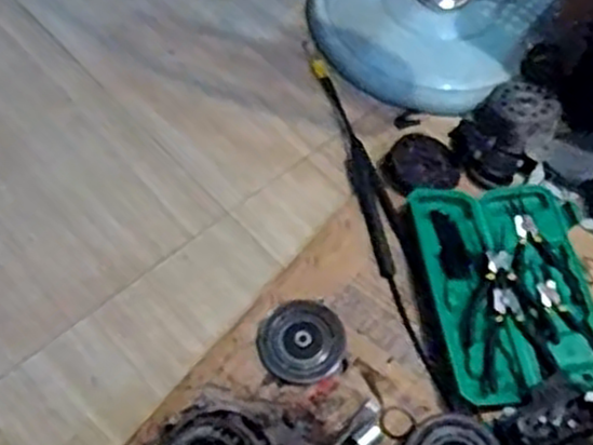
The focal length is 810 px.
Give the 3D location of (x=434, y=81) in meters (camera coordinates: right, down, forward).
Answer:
(0.205, -0.209, 1.196)

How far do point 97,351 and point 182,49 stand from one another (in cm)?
51.6

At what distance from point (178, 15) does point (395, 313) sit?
618 mm

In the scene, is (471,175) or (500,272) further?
(471,175)

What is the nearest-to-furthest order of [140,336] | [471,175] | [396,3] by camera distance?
[140,336] < [471,175] < [396,3]

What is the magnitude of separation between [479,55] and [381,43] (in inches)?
5.93

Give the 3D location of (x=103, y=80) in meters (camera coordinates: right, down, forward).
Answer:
(-0.291, -0.214, 1.222)

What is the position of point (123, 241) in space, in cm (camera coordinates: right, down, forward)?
(-22.5, 2.5, 105.3)

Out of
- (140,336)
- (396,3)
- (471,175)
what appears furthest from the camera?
(396,3)

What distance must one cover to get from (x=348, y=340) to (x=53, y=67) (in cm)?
61.4

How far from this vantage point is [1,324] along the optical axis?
1.001 metres

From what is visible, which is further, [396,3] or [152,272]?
[396,3]

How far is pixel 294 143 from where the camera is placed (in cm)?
115.3

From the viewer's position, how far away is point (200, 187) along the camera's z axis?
1.104 meters

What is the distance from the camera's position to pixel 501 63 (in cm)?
122.5

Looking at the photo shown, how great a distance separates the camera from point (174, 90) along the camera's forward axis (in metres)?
1.212

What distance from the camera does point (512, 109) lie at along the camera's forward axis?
112.7 centimetres

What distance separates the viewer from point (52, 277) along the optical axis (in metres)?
1.032

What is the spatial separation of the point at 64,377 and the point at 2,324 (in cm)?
11.1

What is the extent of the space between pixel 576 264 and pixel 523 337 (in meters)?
0.143

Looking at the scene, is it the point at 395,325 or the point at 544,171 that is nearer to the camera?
the point at 395,325

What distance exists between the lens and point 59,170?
3.666ft

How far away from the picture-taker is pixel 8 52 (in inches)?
47.76
